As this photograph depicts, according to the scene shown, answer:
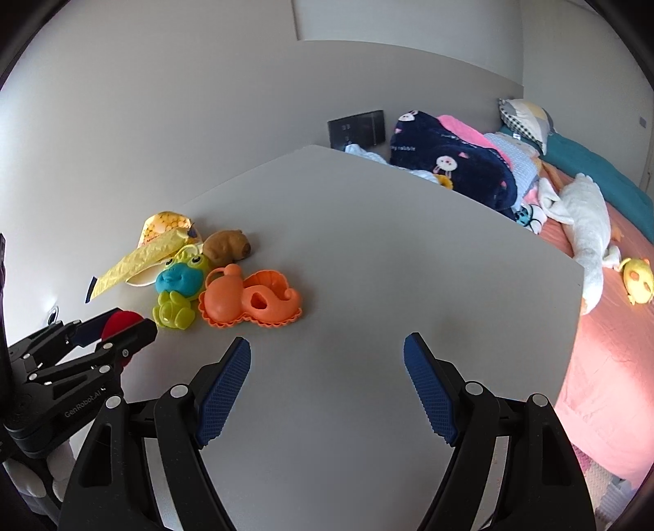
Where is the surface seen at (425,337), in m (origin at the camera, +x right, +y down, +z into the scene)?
(0.068, 0.043, 0.161)

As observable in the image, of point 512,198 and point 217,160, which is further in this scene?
point 512,198

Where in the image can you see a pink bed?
(613, 327)

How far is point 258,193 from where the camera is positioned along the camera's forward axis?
325mm

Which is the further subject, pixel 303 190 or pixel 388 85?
pixel 388 85

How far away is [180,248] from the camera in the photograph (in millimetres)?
223

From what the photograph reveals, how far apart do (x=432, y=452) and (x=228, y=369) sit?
4.76 inches

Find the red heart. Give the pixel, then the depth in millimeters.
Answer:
(123, 319), 145 millimeters

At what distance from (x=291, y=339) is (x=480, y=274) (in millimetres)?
167

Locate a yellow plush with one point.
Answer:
(638,282)

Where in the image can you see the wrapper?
[139, 255]

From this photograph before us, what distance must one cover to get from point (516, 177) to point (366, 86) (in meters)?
0.52

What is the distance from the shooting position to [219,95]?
28.4 cm

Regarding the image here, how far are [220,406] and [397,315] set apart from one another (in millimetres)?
135

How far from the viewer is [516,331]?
149mm

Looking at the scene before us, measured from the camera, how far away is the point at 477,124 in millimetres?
907

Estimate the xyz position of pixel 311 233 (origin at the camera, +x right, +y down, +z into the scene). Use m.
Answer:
(-0.016, -0.042, 0.250)

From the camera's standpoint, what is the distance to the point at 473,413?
60 mm

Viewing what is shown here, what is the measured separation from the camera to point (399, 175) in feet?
1.05

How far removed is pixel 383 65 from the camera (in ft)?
1.40

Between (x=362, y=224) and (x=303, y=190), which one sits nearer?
(x=362, y=224)

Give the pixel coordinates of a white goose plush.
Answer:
(585, 221)
